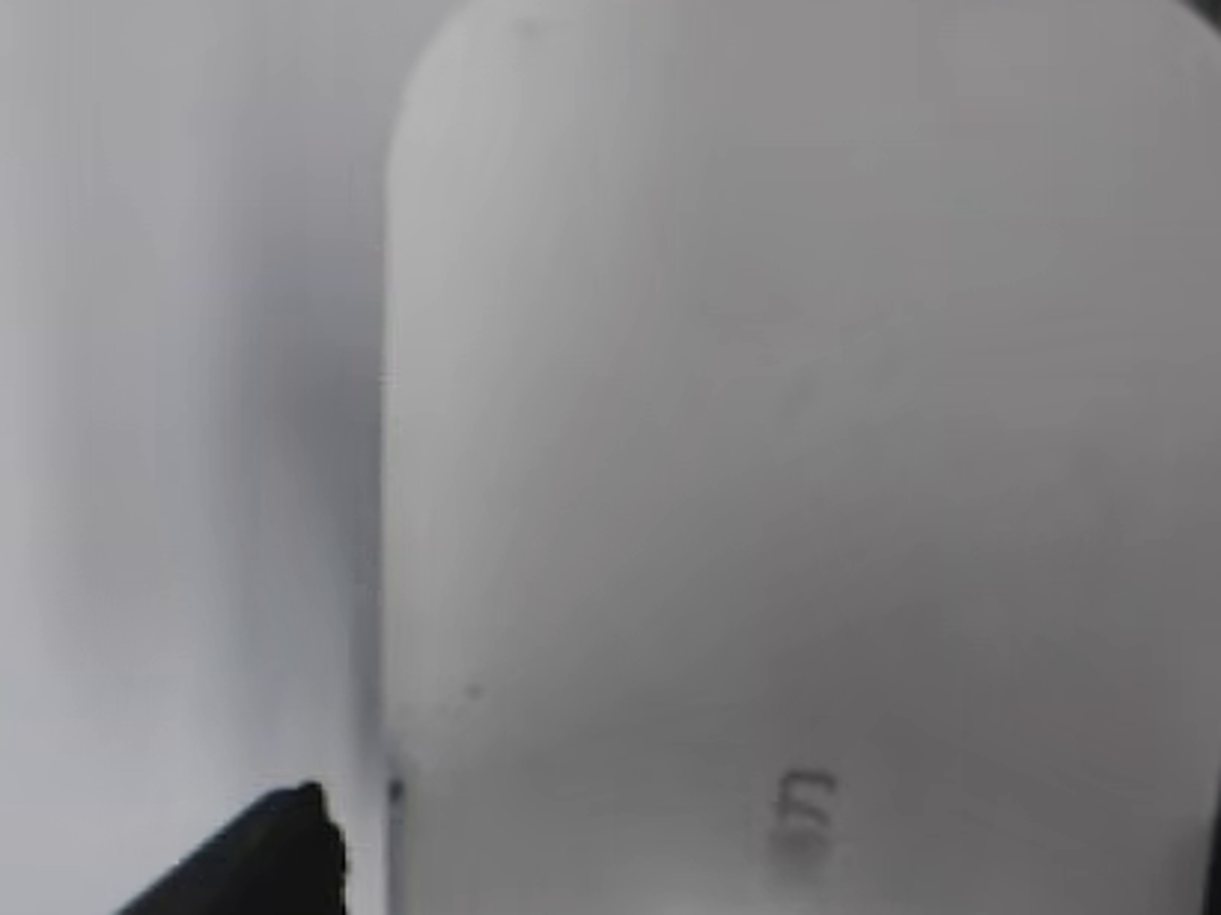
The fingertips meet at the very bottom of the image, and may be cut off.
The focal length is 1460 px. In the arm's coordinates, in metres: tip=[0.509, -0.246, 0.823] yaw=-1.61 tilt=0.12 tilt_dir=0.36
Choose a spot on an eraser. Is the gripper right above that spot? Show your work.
Eraser: at (826, 660)
Going straight down, the gripper lands at: (743, 878)
Offset right in the picture ≈ 0.007 m
Offset up in the picture ≈ 0.022 m
Picture right, in the arm's axes = (cos(yaw), sin(yaw)) = (cos(-1.61), sin(-1.61)) = (-0.039, -0.999)
Picture up, in the arm's axes = (-sin(yaw), cos(yaw)) = (0.999, -0.039)
Move = offset right · picture right + offset up · picture up = 0.007 · (-0.039, -0.999) + 0.022 · (0.999, -0.039) = (0.022, -0.008) m
New position = tip + move = (0.509, -0.246) + (0.022, -0.008) = (0.531, -0.254) m
Distance to move = √(0.022² + (-0.008)²) = 0.023 m
Lined up (within 0.02 m)? 0.023 ≥ 0.02, so no
